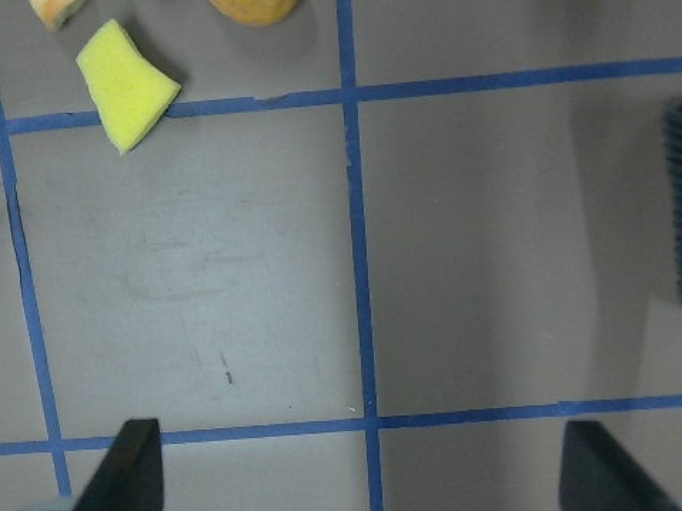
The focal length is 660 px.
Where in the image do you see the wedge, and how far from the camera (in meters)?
[129,83], 0.417 meters

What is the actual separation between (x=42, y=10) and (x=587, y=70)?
356 millimetres

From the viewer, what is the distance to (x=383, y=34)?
1.466 feet

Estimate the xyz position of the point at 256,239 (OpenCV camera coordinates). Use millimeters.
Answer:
(-59, -11, 459)

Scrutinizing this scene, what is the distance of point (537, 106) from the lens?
0.455m

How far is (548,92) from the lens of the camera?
45.4cm

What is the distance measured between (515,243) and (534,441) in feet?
0.476

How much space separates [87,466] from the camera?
475mm

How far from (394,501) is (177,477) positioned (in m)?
0.161

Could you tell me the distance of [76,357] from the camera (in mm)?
465

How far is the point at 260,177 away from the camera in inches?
17.89

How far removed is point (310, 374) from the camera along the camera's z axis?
0.471 meters

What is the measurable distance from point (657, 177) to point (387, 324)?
0.686 feet

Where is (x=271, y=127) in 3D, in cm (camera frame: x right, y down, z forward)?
(-4.7, -8.7, 45.1)

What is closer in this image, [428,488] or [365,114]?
[365,114]

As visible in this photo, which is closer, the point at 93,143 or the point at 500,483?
the point at 93,143

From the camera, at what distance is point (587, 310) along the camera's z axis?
18.54 inches

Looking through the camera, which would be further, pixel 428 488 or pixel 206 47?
pixel 428 488
